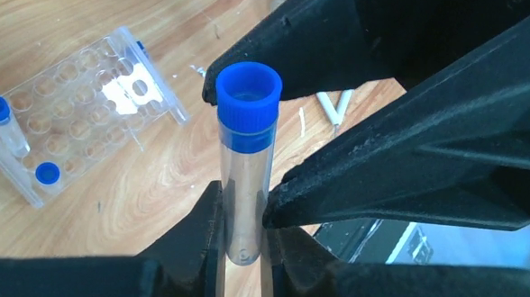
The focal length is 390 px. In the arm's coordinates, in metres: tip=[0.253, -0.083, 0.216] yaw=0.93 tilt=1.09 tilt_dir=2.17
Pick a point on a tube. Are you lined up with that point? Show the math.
Tube: pixel (249, 84)
Where the gripper would land if it went straight down: (244, 195)
Gap right in the image ≈ -0.037 m
Gap up in the image ≈ 0.023 m
Image right, in the arm's axes = (cos(yaw), sin(yaw)) = (cos(0.93), sin(0.93)) = (0.598, 0.802)
Image up, in the arm's axes = (-sin(yaw), cos(yaw)) = (-0.802, 0.598)
Move = gap right · image right + gap up · image up = -0.037 · (0.598, 0.802) + 0.023 · (-0.802, 0.598) = (-0.041, -0.016) m
New position = tip + move = (0.253, -0.083) + (-0.041, -0.016) = (0.212, -0.099) m
Length of the move = √((-0.041)² + (-0.016)²) = 0.044 m
Lined up (within 0.02 m)? 0.044 ≥ 0.02, so no
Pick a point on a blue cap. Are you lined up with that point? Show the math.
Blue cap: pixel (47, 170)
Where the gripper would land if it went straight down: (244, 195)
Gap right in the image ≈ -0.058 m
Gap up in the image ≈ 0.011 m
Image right, in the arm's axes = (cos(yaw), sin(yaw)) = (cos(0.93), sin(0.93)) = (0.598, 0.802)
Image up, in the arm's axes = (-sin(yaw), cos(yaw)) = (-0.802, 0.598)
Move = gap right · image right + gap up · image up = -0.058 · (0.598, 0.802) + 0.011 · (-0.802, 0.598) = (-0.044, -0.040) m
New position = tip + move = (0.253, -0.083) + (-0.044, -0.040) = (0.209, -0.123) m
Length of the move = √((-0.044)² + (-0.040)²) = 0.059 m
Lined up (within 0.02 m)? 0.059 ≥ 0.02, so no
